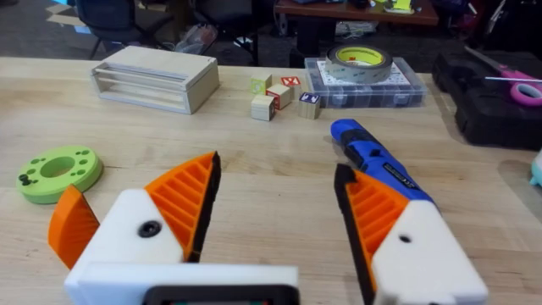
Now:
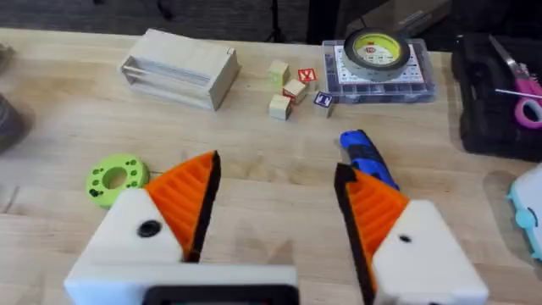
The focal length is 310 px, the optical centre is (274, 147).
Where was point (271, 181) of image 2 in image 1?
[253, 173]
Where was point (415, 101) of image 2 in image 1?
[405, 104]
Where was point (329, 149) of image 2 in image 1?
[318, 144]
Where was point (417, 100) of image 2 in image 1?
[406, 103]
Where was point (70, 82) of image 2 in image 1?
[33, 93]
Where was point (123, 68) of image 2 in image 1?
[94, 71]
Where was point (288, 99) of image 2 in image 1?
[271, 98]
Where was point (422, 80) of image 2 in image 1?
[408, 83]
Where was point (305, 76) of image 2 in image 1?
[289, 82]
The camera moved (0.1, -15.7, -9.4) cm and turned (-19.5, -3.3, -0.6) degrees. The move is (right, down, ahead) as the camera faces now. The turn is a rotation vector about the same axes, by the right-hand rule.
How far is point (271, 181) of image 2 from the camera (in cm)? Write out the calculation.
In image 1: (253, 173)
Lens distortion: small
With the camera's turn undone = (253, 173) rotated by (19.5, 3.3, 0.6) degrees = (271, 66)
Disparity in y = 66 - 181 = -115 px
Pixels from centre = 66 - 147 = -81 px
Depth = (focal length · move down - pixels from centre · move ahead) / disparity = (310 · (-15.7) - (-81) · (-9.4)) / (-115) = (-4867 - 761.4) / (-115) = -5628.4 / (-115) = 48.9 cm
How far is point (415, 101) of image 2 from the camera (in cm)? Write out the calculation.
In image 1: (405, 104)
Lens distortion: small
With the camera's turn undone = (405, 104) rotated by (19.5, 3.3, 0.6) degrees = (445, -15)
Disparity in y = -15 - 101 = -116 px
Pixels from centre = -15 - 147 = -162 px
Depth = (focal length · move down - pixels from centre · move ahead) / disparity = (310 · (-15.7) - (-162) · (-9.4)) / (-116) = (-4867 - 1522.8) / (-116) = -6389.8 / (-116) = 55.1 cm
